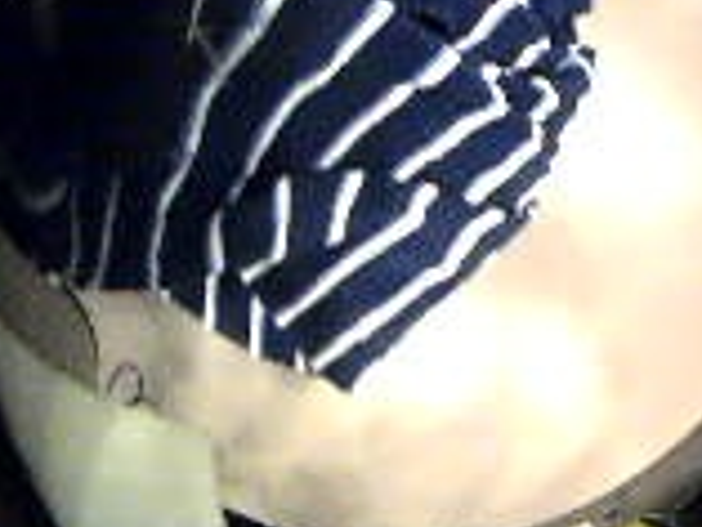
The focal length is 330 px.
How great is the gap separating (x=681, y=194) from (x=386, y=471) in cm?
33.0

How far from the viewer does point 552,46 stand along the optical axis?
0.123 m

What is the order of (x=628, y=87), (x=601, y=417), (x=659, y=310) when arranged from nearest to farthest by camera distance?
(x=628, y=87), (x=659, y=310), (x=601, y=417)

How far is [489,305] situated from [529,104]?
13.2 centimetres

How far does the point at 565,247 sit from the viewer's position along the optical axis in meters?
0.185

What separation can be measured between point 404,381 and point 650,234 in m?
0.207

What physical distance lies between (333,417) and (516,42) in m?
0.267

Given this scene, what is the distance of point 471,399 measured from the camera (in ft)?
0.788

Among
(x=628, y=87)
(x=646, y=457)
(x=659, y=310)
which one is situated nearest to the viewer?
(x=628, y=87)

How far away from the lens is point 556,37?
0.407 ft

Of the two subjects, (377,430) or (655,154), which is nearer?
(655,154)

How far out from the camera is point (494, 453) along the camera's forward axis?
26.3cm

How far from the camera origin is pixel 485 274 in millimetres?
200

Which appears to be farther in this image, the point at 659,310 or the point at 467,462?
the point at 467,462

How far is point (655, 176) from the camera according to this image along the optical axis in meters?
0.154

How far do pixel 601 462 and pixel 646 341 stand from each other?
0.521 feet

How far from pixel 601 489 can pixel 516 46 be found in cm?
45.0

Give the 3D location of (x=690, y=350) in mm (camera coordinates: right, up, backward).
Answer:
(292, -106, -204)

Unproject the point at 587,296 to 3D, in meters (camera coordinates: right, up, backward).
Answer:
(0.156, -0.030, -0.196)

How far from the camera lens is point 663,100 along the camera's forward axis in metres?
0.133

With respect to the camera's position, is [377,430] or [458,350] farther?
[377,430]

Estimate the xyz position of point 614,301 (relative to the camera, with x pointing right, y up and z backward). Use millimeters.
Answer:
(182, -37, -194)

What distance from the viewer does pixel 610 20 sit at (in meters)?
0.125
